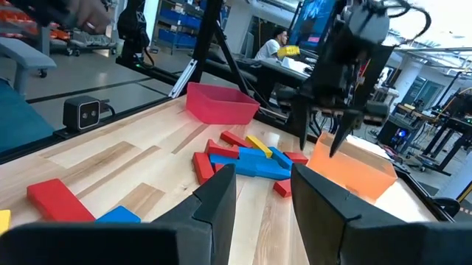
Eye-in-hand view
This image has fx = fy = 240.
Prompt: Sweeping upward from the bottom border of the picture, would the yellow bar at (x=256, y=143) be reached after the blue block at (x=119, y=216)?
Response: yes

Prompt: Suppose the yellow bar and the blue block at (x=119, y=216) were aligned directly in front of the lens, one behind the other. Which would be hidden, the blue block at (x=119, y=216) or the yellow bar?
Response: the yellow bar

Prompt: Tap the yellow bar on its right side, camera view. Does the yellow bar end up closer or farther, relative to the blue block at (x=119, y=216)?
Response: closer

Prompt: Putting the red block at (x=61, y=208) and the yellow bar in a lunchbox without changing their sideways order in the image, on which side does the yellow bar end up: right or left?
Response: right

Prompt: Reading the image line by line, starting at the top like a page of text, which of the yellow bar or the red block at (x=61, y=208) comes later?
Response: the red block

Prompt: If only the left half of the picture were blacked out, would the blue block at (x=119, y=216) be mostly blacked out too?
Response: yes

